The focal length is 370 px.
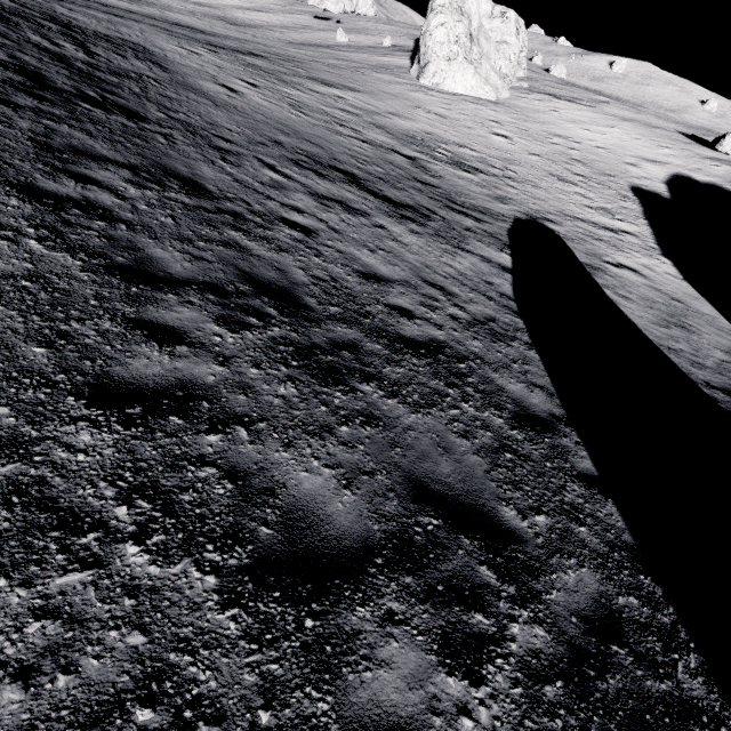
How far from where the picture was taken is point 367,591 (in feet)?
9.16

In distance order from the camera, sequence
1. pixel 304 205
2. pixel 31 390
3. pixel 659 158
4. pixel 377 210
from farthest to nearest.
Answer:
pixel 659 158 > pixel 377 210 > pixel 304 205 > pixel 31 390

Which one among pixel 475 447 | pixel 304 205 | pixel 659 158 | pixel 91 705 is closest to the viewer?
pixel 91 705

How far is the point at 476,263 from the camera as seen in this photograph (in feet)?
35.0

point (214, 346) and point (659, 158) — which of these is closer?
point (214, 346)

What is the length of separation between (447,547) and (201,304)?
4.04m

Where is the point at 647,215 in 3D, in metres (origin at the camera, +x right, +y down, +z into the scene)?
(16.33, -8.71, 21.20)

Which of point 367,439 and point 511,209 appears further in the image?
point 511,209

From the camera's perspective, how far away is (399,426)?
4363mm

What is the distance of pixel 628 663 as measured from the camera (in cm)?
310

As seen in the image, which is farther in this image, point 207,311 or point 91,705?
point 207,311

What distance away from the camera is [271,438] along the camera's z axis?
354cm

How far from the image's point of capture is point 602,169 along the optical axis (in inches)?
973

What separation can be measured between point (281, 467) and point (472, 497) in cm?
205

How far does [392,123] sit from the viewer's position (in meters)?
20.7

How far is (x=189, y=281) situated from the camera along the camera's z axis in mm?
5023

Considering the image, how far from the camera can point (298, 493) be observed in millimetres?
3195

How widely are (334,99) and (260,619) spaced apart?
82.5 ft

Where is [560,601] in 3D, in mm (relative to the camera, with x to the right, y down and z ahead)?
(1782, 2158, 3344)

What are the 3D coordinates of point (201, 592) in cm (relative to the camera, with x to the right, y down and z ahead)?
(-108, 149, 240)

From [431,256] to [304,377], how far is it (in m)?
6.63

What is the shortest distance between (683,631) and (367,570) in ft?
10.7

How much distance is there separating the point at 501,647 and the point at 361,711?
1.24 m
